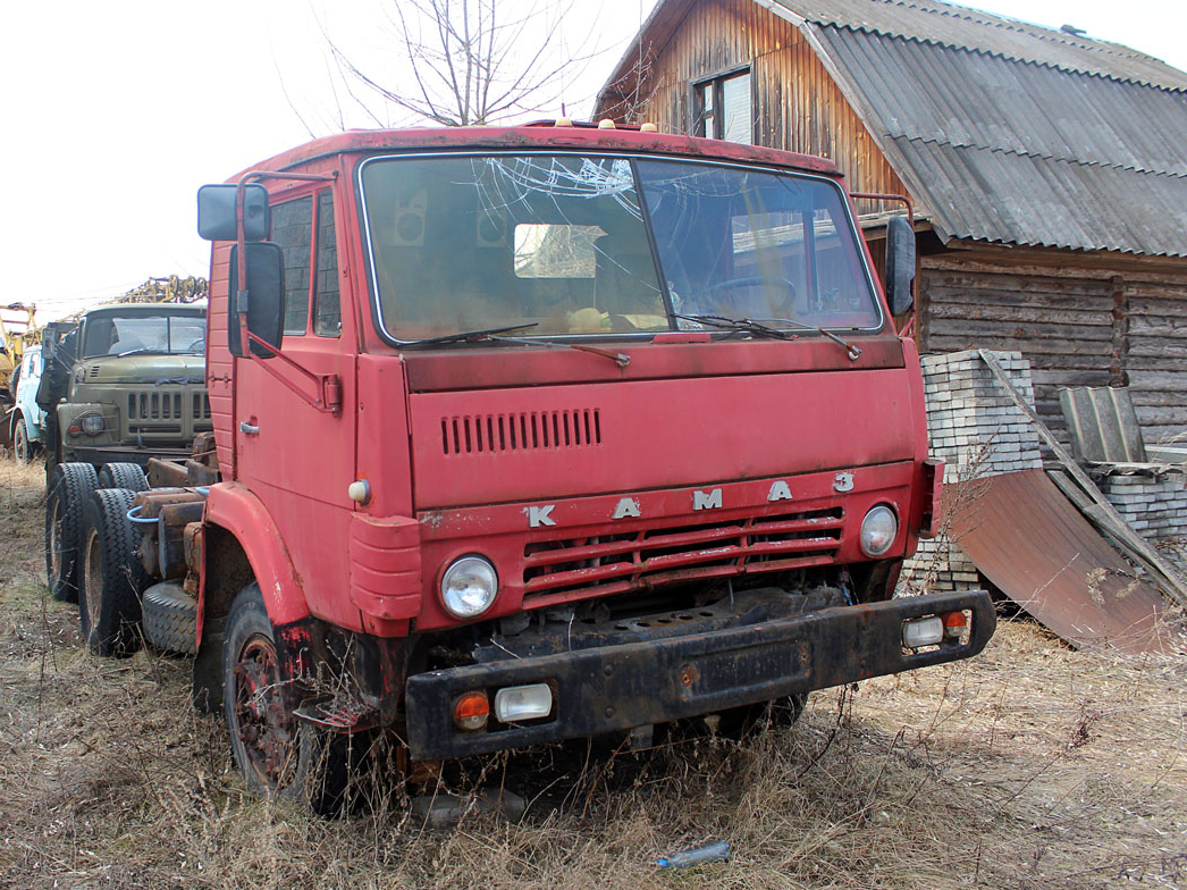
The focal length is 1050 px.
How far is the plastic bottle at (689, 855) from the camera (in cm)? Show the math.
Endpoints: (656, 863), (730, 848)
Physical size ≈ 25.5 cm
Size in the image = √((730 − 656)² + (863 − 848)²) = 76 px
Depth = focal length × physical size / size in the image = 1050 × 25.5 / 76 = 352.3 cm
